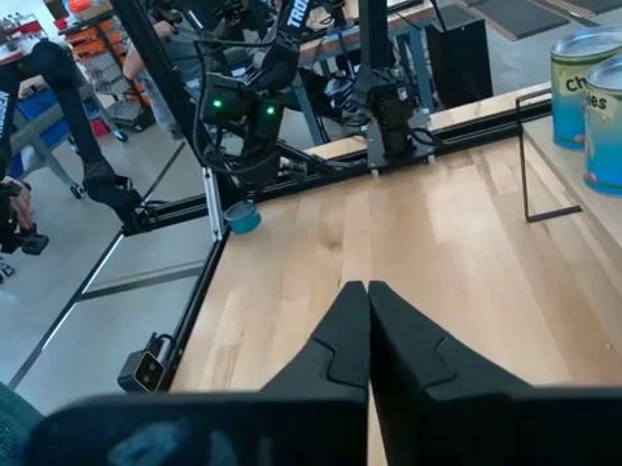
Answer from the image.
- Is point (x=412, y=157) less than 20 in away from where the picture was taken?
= no
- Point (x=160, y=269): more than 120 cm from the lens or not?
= yes
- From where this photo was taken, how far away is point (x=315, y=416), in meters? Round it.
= 0.03
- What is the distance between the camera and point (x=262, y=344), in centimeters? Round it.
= 57
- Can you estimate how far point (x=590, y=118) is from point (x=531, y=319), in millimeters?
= 222
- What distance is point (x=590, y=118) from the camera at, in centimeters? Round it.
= 34
